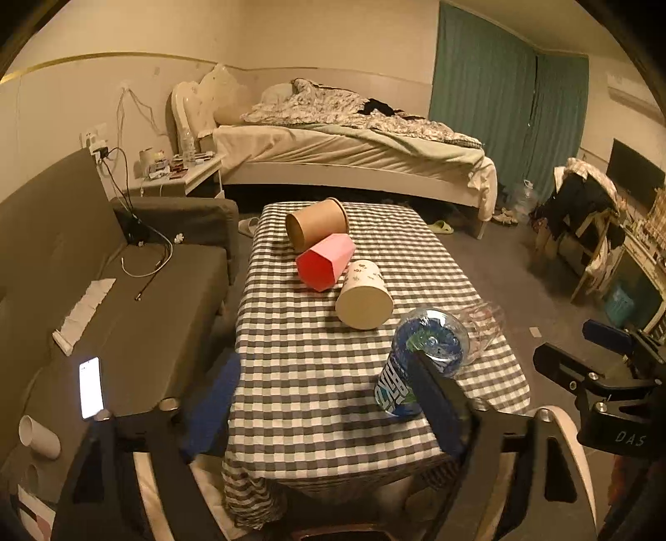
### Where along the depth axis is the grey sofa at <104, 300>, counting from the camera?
about 0.570 meters

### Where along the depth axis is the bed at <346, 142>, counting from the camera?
about 1.285 meters

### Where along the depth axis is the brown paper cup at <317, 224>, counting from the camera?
about 0.413 meters

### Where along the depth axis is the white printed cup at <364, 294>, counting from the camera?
about 0.303 meters

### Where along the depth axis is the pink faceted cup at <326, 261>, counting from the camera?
about 0.348 meters

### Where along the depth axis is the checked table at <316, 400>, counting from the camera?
about 0.255 meters

